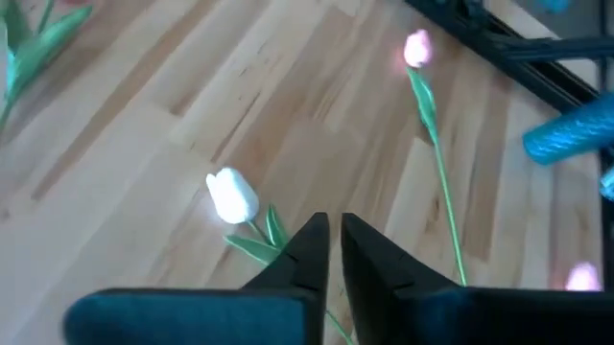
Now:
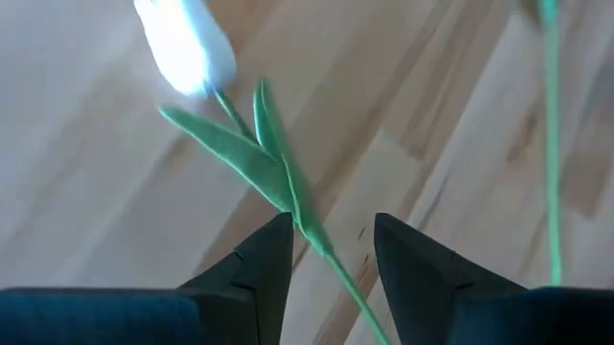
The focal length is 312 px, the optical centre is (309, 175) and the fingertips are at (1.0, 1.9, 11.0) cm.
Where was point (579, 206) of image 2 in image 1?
[476, 254]
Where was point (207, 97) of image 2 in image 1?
[242, 222]
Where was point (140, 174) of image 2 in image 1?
[206, 275]
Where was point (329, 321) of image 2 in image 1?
out of view
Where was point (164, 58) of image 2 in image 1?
[222, 206]
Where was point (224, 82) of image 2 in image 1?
[254, 215]
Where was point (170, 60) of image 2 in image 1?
[226, 208]
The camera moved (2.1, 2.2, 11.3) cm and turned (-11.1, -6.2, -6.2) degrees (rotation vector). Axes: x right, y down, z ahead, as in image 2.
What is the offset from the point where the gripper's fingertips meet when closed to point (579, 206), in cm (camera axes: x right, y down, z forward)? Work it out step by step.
Match in image 1: (476, 254)
Lens distortion: small
Without the rotation = (476, 254) rotated by (11.1, 6.2, 6.2) degrees = (508, 215)
Shift in x = 508 - 579 = -71 px
Pixels from centre = 508 - 309 = 199 px
Depth = (focal length * move right - pixels from centre * move ahead) / shift = (312 * 2.1 - 199 * 11.3) / (-71) = (655.2 - 2248.7) / (-71) = -1593.5 / (-71) = 22.4 cm
Right of the camera ~ 19.7 cm
Down from the camera ~ 2.3 cm
From the fingertips = (right, down, depth) - fingertips = (19.7, 2.3, 22.4) - (1.0, 1.9, 11.0) = (18.7, 0.4, 11.4) cm
Between the fingers? no
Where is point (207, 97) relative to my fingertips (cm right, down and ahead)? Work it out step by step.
Match in image 1: (242, 222)
Lens distortion: small
Without the rotation = (242, 222) rotated by (11.1, 6.2, 6.2) degrees = (276, 155)
Shift in x = 276 - 207 = 69 px
Pixels from centre = 276 - 309 = -33 px
Depth = (focal length * move right - pixels from centre * move ahead) / shift = (312 * 2.1 - (-33) * 11.3) / 69 = (655.2 - (-372.9)) / 69 = 1028.1 / 69 = 14.9 cm
Right of the camera = (x - centre x) * depth / focal length = (207 - 309) * 14.9 / 312 = -4.9 cm
Down from the camera = (y - centre y) * depth / focal length = (97 - 175) * 14.9 / 312 = -3.7 cm
From the fingertips = (right, down, depth) - fingertips = (-4.9, -3.7, 14.9) - (1.0, 1.9, 11.0) = (-5.9, -5.6, 3.9) cm
Between the fingers? no
